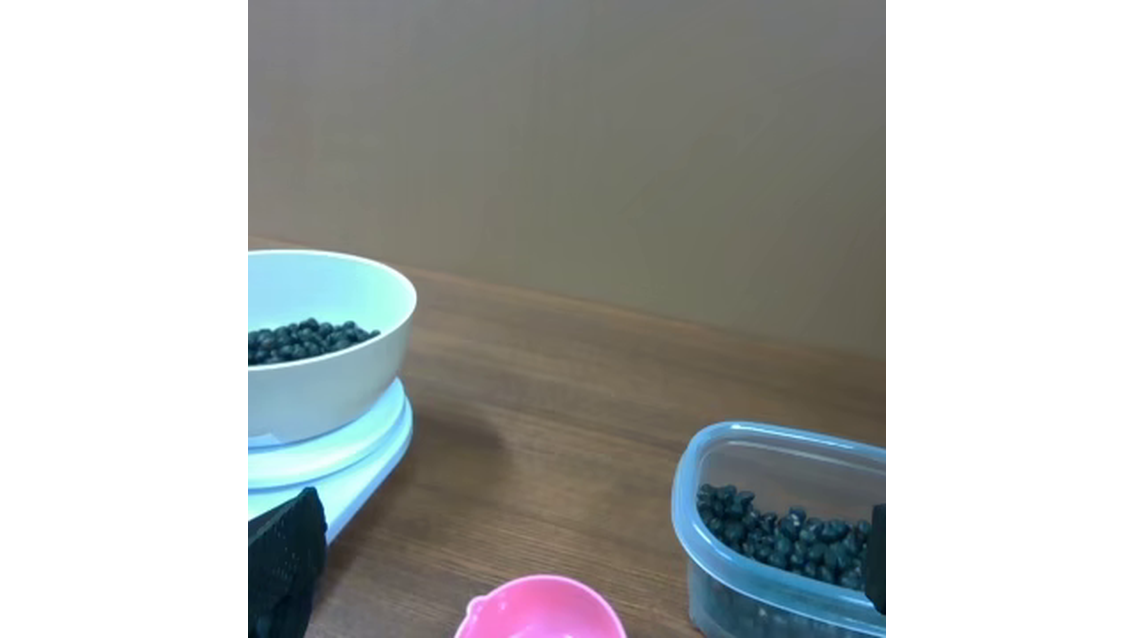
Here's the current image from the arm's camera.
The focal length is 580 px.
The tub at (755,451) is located 25.5 cm from the end effector's fingertips.
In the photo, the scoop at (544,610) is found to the left of the gripper.
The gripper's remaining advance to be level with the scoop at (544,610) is 10.3 cm.
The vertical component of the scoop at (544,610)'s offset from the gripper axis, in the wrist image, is 15.0 cm down.
